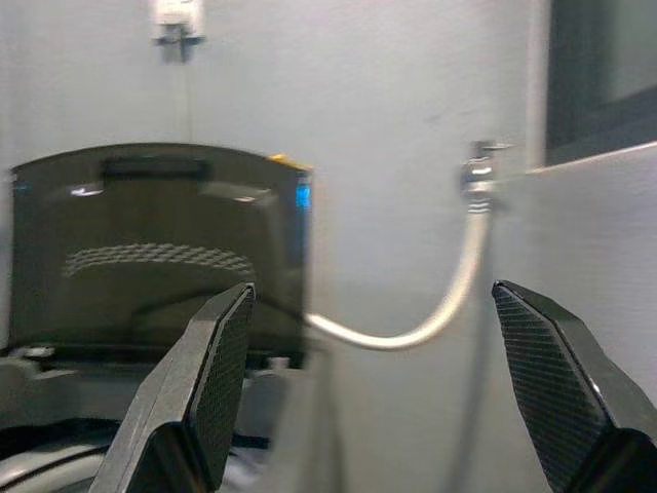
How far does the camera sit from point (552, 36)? 63.9 cm
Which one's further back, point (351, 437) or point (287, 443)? Point (351, 437)
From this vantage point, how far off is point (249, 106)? 68.6 cm
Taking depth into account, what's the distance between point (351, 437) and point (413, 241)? 34.5 cm
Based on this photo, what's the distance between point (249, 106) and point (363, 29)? 22.3 cm
